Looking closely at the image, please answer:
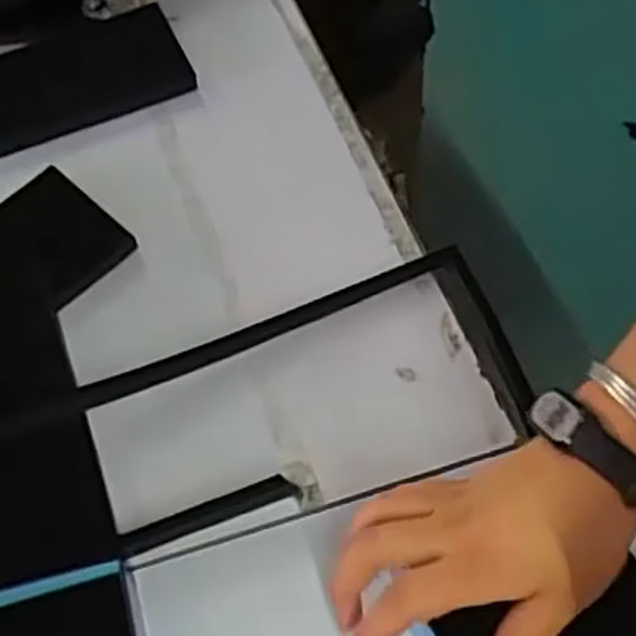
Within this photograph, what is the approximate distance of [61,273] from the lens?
587 millimetres

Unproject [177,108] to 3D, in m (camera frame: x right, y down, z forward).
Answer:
(-0.104, -0.154, 0.673)

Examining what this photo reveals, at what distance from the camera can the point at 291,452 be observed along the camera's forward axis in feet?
1.733

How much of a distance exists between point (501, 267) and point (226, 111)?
4.564 feet

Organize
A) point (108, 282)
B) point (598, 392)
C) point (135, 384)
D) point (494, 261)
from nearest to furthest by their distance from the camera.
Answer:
point (598, 392), point (135, 384), point (108, 282), point (494, 261)

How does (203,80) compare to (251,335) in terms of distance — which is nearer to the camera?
(251,335)

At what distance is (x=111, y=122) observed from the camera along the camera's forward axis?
0.663 m

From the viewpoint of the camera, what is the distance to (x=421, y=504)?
1.444ft

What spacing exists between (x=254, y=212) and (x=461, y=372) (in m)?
0.180

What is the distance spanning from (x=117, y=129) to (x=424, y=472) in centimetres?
33.2

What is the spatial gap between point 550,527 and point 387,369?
169 millimetres

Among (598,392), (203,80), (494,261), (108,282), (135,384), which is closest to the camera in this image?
(598,392)

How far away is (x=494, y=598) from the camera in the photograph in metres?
0.407

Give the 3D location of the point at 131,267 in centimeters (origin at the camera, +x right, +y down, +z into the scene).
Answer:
(-12.3, -3.3, 59.9)

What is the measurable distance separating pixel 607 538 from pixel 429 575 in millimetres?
77

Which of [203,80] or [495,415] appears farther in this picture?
[203,80]

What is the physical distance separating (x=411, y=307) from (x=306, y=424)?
0.103 metres

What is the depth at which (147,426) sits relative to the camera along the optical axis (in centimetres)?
52.8

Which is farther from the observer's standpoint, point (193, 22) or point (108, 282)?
point (193, 22)

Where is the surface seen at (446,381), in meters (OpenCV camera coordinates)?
(0.075, 0.037, 0.553)

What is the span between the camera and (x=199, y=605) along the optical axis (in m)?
0.475

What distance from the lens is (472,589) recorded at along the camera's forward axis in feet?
1.342

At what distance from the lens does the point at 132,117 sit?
0.669 metres
